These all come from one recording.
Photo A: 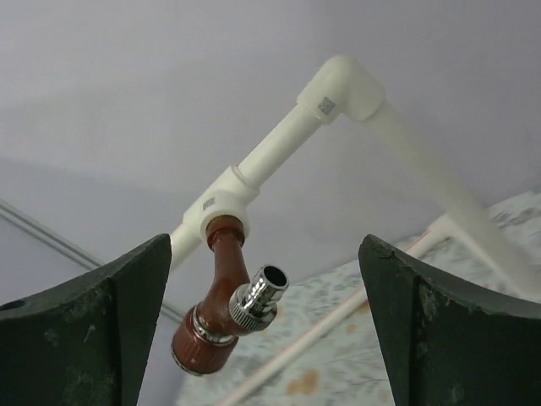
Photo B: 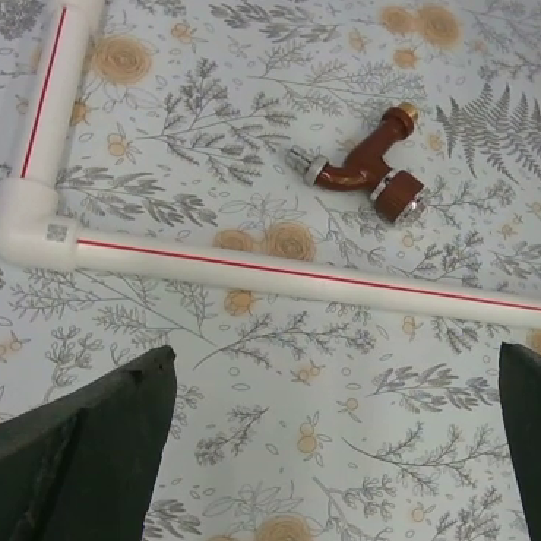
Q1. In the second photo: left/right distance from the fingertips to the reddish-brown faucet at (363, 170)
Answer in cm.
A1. right 1.8

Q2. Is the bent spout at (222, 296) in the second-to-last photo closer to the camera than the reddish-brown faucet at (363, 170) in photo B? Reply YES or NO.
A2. YES

